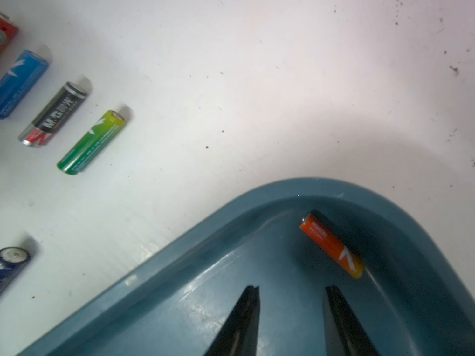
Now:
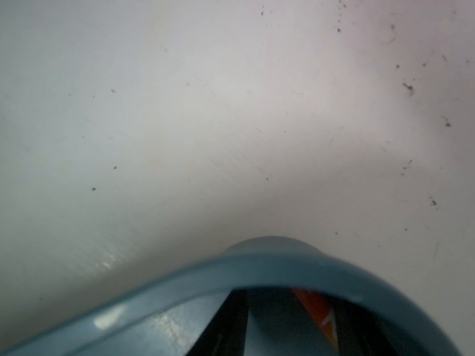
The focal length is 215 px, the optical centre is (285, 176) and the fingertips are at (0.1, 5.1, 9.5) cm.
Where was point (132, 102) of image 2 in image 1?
[234, 81]
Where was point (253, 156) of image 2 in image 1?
[327, 124]
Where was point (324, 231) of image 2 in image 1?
[383, 185]
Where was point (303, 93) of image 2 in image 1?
[367, 74]
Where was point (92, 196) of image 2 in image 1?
[206, 152]
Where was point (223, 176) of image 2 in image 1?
[304, 140]
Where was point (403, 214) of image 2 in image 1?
[449, 173]
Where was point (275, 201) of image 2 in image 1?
[344, 160]
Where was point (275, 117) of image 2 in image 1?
[344, 93]
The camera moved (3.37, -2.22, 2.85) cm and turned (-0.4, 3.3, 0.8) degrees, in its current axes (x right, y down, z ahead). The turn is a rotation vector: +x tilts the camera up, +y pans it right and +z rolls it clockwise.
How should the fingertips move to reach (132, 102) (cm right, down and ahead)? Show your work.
Same point in image 1: (234, 81)
Lens distortion: small
With the camera's turn undone = (234, 81) rotated by (0.4, -3.3, -0.8) degrees = (219, 79)
Parallax in x = 219 - 132 = 87 px
Pixels from centre = 219 - 285 = -66 px
Depth = (focal length * move right - pixels from centre * move ahead) / parallax = (215 * 3.37 - (-66) * 2.85) / 87 = (724.55 - (-188.1)) / 87 = 912.65 / 87 = 10.5 cm
Right of the camera: about -7.6 cm
Down from the camera: about -3.4 cm
Offset = (right, down, depth) - fingertips = (-7.6, -3.4, 10.5) - (0.1, 5.1, 9.5) = (-7.7, -8.5, 1.0) cm
Between the fingers? no
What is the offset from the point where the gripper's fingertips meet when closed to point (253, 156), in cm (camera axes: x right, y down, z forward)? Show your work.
Same point in image 1: (327, 124)
Lens distortion: small
With the camera's turn undone = (327, 124) rotated by (0.4, -3.3, -0.8) degrees = (314, 122)
Parallax in x = 314 - 253 = 61 px
Pixels from centre = 314 - 285 = 29 px
Depth = (focal length * move right - pixels from centre * move ahead) / parallax = (215 * 3.37 - 29 * 2.85) / 61 = (724.55 - 82.65) / 61 = 641.9 / 61 = 10.5 cm
Right of the camera = (x - centre x) * depth / focal length = (253 - 285) * 10.5 / 215 = -1.6 cm
Down from the camera = (y - centre y) * depth / focal length = (156 - 176) * 10.5 / 215 = -1.0 cm
Offset = (right, down, depth) - fingertips = (-1.6, -1.0, 10.5) - (0.1, 5.1, 9.5) = (-1.7, -6.1, 1.0) cm
Between the fingers? no
